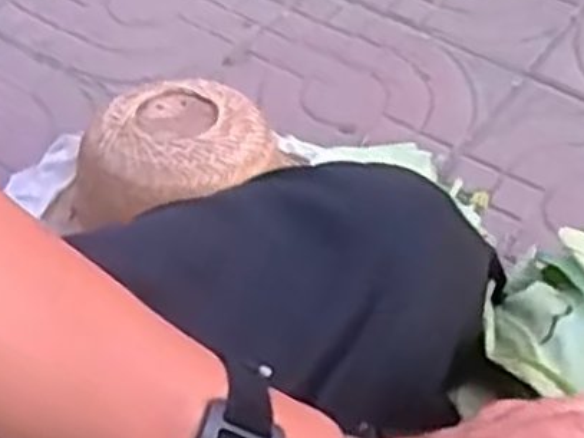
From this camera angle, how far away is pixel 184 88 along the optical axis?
857mm

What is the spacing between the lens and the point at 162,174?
0.795 m

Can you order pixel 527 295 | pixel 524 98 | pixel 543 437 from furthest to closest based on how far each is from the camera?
pixel 524 98
pixel 527 295
pixel 543 437

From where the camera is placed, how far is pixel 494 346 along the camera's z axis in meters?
0.632

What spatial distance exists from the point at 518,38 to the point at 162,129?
557mm

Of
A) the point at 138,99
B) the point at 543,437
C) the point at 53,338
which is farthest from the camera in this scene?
the point at 138,99

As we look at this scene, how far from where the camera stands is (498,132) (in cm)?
114.1

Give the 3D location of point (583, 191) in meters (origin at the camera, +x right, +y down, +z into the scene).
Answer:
(0.296, -0.028, 1.045)

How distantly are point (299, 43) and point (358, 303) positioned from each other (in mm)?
754

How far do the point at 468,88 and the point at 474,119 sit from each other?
0.155 feet

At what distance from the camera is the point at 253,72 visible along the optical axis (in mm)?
1189

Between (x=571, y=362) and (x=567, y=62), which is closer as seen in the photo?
(x=571, y=362)

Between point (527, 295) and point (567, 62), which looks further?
point (567, 62)

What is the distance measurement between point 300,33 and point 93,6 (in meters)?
0.258

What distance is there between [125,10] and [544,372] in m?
0.822

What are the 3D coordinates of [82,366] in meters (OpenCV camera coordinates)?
(-0.081, 0.057, 0.397)

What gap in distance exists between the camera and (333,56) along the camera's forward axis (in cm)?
120.5

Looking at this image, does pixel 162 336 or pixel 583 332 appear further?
pixel 583 332

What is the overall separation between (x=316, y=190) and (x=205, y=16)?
0.765m

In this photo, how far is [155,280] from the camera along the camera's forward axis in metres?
0.472

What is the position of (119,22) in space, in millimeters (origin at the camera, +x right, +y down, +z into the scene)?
(-208, -238, 1224)

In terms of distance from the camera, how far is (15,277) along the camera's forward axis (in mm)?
387

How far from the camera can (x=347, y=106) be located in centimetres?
115.2
